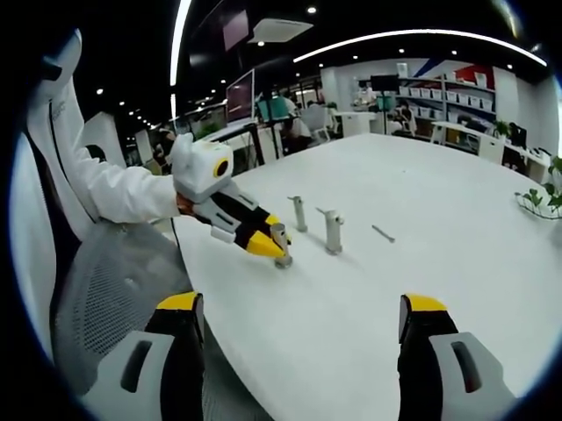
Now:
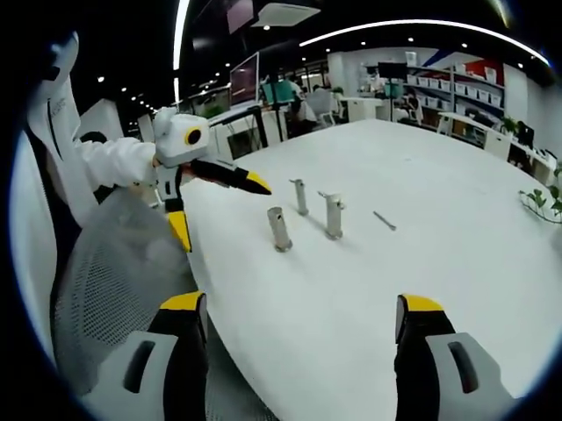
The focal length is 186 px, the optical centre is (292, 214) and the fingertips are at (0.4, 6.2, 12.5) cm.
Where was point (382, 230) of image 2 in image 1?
[380, 243]
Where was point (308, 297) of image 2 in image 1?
[310, 312]
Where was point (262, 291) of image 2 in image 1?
[263, 307]
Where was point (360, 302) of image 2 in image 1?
[361, 313]
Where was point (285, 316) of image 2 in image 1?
[287, 330]
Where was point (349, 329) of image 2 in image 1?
[350, 340]
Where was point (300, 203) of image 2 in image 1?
[299, 220]
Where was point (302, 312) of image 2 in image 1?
[304, 326]
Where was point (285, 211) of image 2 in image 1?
[286, 228]
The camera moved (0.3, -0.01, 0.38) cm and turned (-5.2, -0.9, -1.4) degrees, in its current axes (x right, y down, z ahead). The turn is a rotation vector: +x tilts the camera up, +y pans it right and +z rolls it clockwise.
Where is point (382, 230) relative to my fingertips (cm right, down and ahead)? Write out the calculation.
In image 1: (380, 243)
Lens distortion: small
With the camera's turn undone = (380, 243) rotated by (5.2, 0.9, 1.4) degrees = (382, 228)
Parallax in y = 228 − 230 = -2 px, too small to triangulate
Depth ≈ 25.9 cm
Right of the camera ≈ 13.6 cm
Down from the camera ≈ 2.5 cm
Offset = (right, down, depth) − fingertips = (13.6, 2.5, 25.9) − (0.4, 6.2, 12.5) = (13.2, -3.7, 13.4) cm
If I closed now, would that point be between the fingertips? no
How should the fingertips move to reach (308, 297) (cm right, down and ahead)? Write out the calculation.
In image 1: (310, 312)
Lens distortion: small
With the camera's turn undone = (310, 312) rotated by (5.2, 0.9, 1.4) degrees = (310, 292)
Parallax in y = 292 − 297 = -5 px, too small to triangulate
Depth ≈ 19.6 cm
Right of the camera ≈ 1.8 cm
Down from the camera ≈ 9.5 cm
Offset = (right, down, depth) − fingertips = (1.8, 9.5, 19.6) − (0.4, 6.2, 12.5) = (1.4, 3.3, 7.1) cm
If I closed now, would that point be between the fingertips? no
